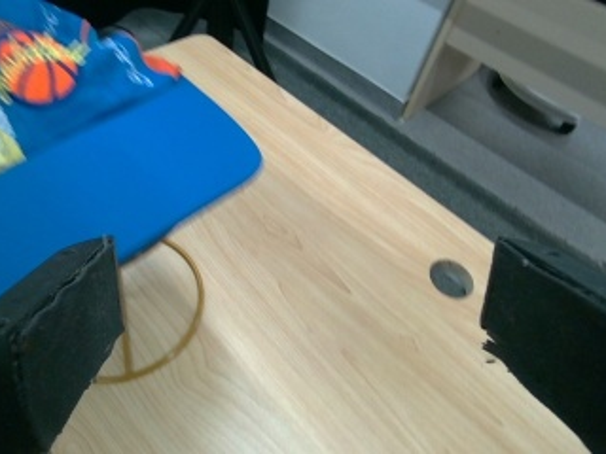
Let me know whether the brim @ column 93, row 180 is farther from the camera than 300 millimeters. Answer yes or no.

no

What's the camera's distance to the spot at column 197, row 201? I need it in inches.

6.1 inches

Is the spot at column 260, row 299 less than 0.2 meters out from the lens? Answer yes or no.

no

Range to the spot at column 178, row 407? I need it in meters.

0.335 meters

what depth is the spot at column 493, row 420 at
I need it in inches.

15.0 inches

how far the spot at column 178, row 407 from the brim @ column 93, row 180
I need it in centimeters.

24.4 centimeters

